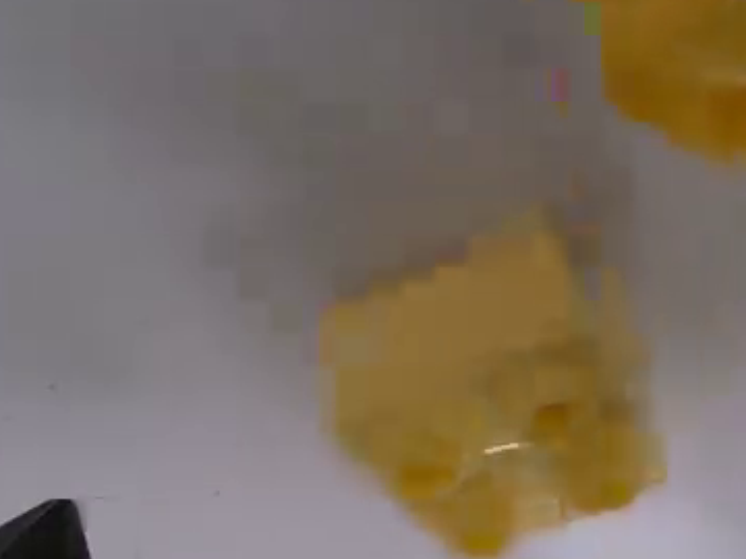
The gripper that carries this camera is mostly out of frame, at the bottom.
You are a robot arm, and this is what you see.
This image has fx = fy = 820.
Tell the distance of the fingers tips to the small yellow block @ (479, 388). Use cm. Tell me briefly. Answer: Something like 1.8 cm.
